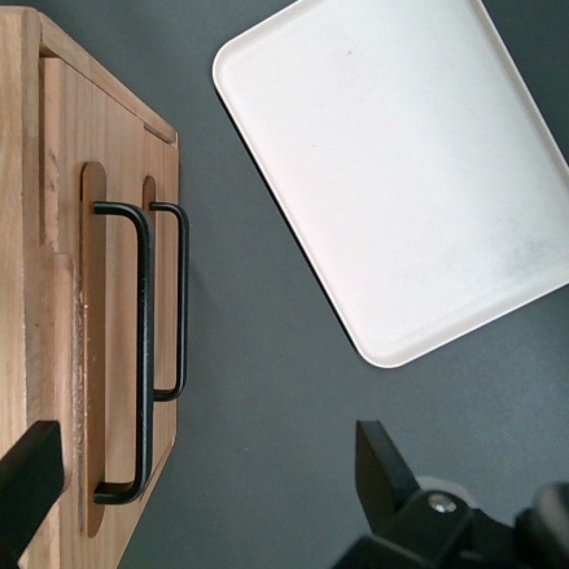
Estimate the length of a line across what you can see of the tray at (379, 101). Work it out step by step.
Physical size ≈ 26.9 cm
Edges: (285, 216), (526, 90)
Size in pixels = √((526 − 285)² + (216 − 90)²) = 272 px
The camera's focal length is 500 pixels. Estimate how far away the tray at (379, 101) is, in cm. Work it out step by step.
Distance from the camera = focal length × physical size / size in pixels = 500 × 26.9 / 272 = 49.4 cm
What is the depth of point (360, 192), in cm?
51.9
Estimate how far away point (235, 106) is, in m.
0.523
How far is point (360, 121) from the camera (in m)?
0.513
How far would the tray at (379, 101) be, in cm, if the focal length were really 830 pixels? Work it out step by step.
Distance from the camera = focal length × physical size / size in pixels = 830 × 26.9 / 272 = 82.1 cm
